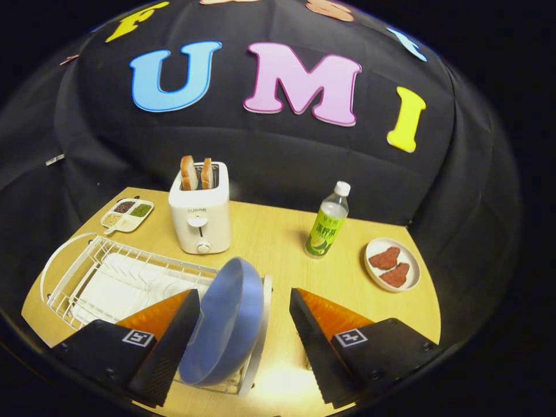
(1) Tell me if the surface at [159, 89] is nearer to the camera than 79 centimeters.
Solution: Yep.
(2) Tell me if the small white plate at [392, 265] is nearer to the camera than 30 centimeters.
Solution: Nope.
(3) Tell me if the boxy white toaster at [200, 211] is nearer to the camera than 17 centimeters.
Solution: Nope.
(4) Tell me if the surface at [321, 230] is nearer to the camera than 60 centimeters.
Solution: Yep.
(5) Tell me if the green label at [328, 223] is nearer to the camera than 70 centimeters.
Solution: Yep.
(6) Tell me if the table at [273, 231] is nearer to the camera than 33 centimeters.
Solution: Nope.
